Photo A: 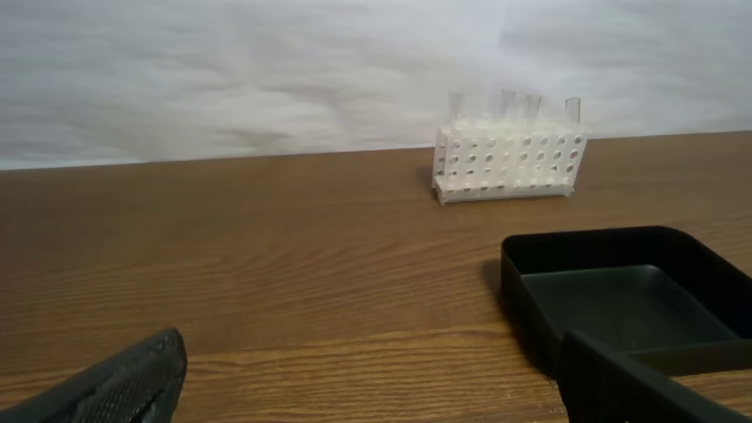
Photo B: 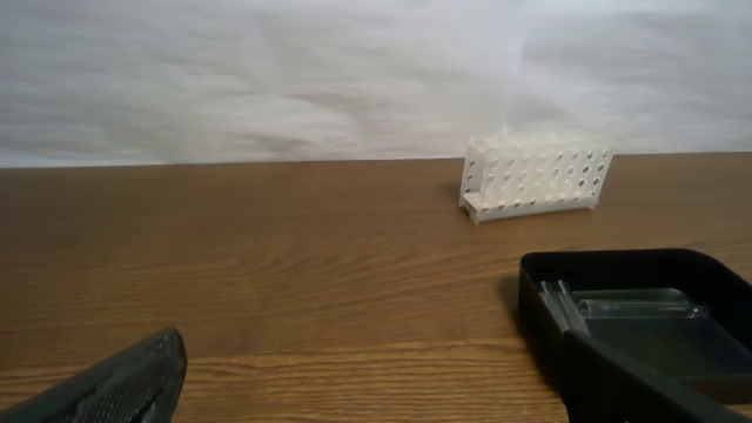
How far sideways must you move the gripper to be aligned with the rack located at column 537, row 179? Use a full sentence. The off-center distance of the rack located at column 537, row 179 from the gripper centerline is 18.3 cm to the right.
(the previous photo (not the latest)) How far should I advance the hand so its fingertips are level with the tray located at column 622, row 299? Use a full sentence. The fingertips would draw level with the tray located at column 622, row 299 after a forward move of 21.4 cm.
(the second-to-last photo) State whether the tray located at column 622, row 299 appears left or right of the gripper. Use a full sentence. To line up with the tray located at column 622, row 299, the gripper must shift right.
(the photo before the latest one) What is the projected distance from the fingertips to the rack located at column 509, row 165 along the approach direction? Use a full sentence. The fingertips would draw level with the rack located at column 509, row 165 after a forward move of 37.9 cm.
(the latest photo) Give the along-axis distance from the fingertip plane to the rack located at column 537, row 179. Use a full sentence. The forward offset of the rack located at column 537, row 179 from the gripper's fingertips along the gripper's pointing direction is 37.4 cm.
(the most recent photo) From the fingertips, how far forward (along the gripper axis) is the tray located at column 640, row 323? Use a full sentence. The axial distance from the jaws to the tray located at column 640, row 323 is 19.8 cm.
